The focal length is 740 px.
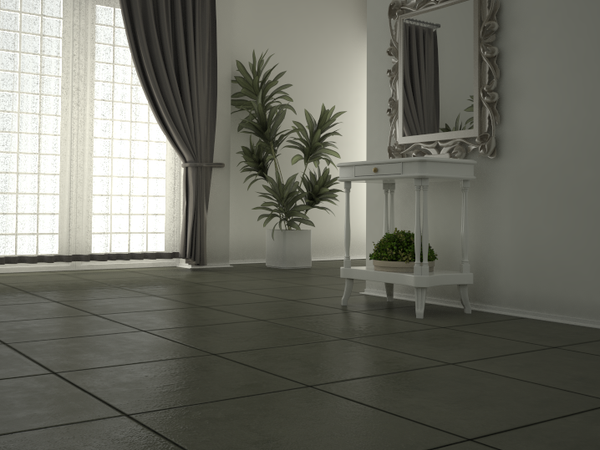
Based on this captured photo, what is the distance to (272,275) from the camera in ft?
19.8

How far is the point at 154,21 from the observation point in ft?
20.3

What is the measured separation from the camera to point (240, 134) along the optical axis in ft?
24.2

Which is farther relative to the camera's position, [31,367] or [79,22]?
[79,22]

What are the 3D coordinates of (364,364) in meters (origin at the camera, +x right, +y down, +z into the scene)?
(0.22, 0.48, 2.58)

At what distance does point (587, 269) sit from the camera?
139 inches

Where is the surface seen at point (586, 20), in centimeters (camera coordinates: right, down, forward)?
(136, -98, 351)

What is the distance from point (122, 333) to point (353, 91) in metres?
5.63

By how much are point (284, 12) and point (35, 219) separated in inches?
137

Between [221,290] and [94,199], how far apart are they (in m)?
1.87

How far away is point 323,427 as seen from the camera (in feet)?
6.01

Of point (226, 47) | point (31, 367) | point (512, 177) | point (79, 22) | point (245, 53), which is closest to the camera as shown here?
point (31, 367)

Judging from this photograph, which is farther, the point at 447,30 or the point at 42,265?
the point at 42,265

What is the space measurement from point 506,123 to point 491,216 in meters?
0.50

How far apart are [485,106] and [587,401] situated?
7.03 ft

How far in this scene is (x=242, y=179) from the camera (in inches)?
291

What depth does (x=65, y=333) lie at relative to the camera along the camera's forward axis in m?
3.13

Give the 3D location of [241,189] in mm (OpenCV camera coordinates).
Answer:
(-593, -362, 7393)

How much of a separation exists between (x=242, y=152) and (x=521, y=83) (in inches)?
144

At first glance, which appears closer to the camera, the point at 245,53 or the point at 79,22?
the point at 79,22

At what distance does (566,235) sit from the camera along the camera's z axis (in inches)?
143

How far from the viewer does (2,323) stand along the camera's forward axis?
11.1ft

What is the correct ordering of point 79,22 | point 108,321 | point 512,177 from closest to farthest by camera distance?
point 108,321 < point 512,177 < point 79,22
